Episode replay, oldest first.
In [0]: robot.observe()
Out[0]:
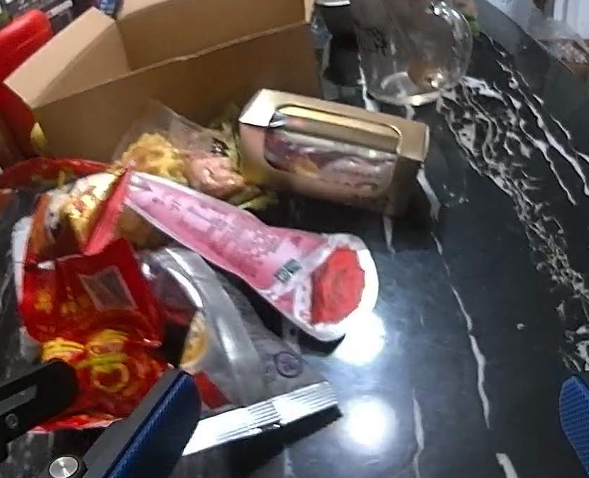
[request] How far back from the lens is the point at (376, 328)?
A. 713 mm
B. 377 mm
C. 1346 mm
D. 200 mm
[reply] D
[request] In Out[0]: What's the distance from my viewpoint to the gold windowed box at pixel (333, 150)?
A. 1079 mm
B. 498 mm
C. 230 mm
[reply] C
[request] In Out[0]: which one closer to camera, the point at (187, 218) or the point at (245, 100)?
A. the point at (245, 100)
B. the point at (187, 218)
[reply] B
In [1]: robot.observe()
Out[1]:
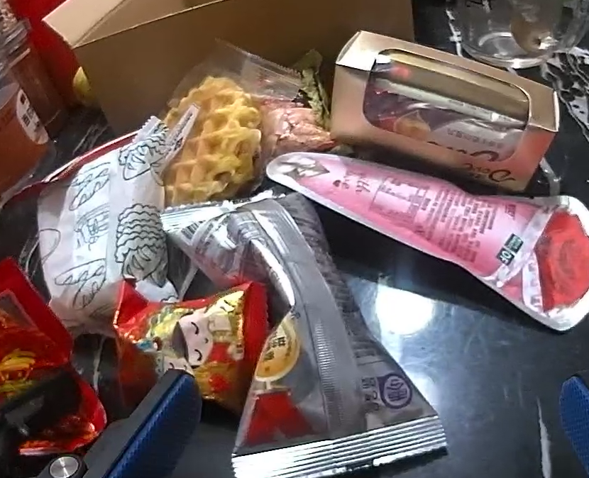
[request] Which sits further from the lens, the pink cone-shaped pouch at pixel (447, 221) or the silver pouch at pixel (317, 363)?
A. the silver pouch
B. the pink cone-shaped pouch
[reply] B
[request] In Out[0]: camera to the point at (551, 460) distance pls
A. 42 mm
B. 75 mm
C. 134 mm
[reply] C
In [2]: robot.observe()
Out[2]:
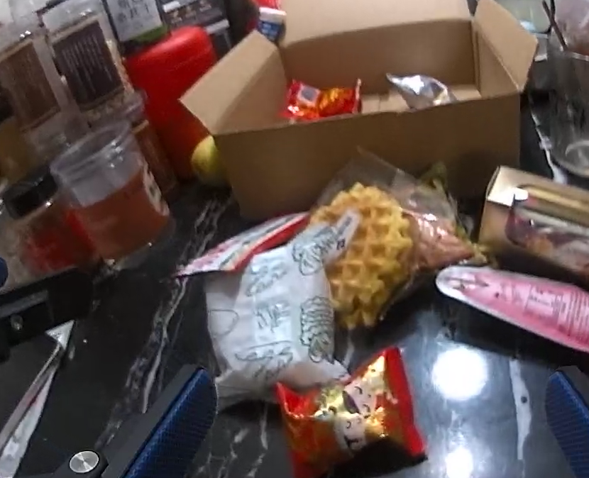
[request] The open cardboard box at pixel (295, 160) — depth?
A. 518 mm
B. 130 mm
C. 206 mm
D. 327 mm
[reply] D
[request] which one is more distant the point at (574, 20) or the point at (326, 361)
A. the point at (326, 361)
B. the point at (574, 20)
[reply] B
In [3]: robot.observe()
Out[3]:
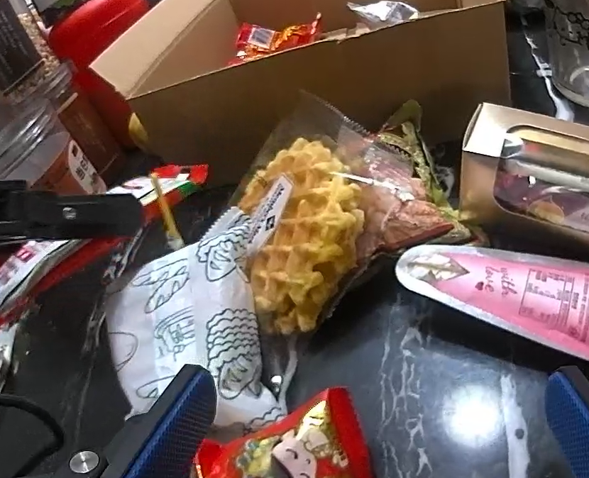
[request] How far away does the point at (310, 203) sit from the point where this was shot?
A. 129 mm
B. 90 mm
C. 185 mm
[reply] C
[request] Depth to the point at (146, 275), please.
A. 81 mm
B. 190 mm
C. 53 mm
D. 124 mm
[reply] B
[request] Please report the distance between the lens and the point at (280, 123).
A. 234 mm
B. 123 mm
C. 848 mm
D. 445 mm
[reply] A
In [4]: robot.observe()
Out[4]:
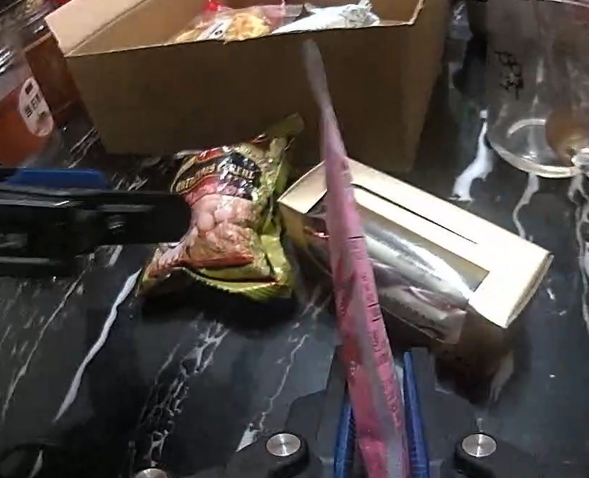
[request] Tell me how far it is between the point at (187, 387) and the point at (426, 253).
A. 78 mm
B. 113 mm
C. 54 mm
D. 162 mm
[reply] B
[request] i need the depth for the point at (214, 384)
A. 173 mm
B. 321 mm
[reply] A
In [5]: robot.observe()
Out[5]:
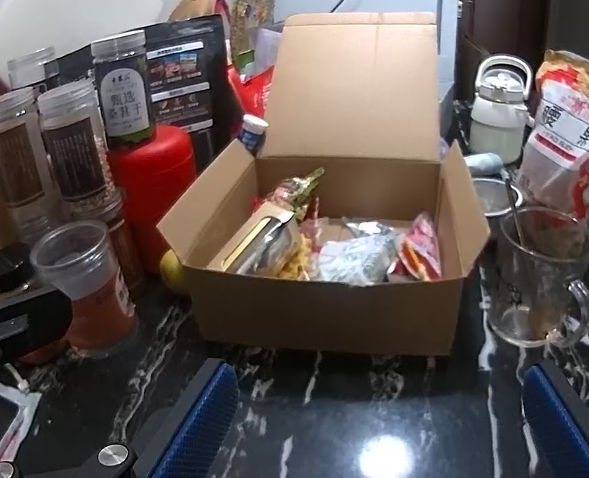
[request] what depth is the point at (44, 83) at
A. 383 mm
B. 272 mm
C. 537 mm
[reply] A
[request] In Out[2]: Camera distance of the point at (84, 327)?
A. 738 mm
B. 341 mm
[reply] B
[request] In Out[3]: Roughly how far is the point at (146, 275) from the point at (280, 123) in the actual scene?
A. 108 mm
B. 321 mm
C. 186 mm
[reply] A
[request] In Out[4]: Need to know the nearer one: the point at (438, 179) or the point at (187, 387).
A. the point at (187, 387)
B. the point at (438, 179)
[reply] A
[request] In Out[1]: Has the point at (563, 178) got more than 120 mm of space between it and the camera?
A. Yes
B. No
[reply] A
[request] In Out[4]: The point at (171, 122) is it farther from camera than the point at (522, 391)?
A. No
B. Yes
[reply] B
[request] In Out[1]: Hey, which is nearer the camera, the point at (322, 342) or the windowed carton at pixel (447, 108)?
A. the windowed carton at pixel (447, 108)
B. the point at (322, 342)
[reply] B
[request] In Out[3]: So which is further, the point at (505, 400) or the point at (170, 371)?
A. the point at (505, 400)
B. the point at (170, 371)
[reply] B
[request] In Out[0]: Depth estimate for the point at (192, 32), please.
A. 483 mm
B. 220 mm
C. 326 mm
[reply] A
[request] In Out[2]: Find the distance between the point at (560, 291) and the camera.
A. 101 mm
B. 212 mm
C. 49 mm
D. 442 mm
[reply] B
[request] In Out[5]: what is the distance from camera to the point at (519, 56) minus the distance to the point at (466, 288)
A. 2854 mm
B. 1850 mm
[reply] A
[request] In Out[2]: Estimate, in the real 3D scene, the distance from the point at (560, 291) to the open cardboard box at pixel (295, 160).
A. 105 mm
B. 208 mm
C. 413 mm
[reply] B
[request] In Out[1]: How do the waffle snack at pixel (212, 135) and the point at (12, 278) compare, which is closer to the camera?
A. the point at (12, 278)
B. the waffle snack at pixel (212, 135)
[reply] A
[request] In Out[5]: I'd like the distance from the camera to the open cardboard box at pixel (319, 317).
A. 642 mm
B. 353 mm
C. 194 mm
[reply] B
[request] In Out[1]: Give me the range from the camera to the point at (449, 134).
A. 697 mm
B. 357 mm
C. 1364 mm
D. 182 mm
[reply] D
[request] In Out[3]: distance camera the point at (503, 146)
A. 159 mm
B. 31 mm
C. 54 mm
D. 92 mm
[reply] A
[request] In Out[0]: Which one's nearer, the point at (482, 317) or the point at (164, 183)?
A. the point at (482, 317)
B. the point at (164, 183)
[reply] A
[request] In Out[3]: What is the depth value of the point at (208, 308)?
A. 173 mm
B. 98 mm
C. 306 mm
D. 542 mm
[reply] A
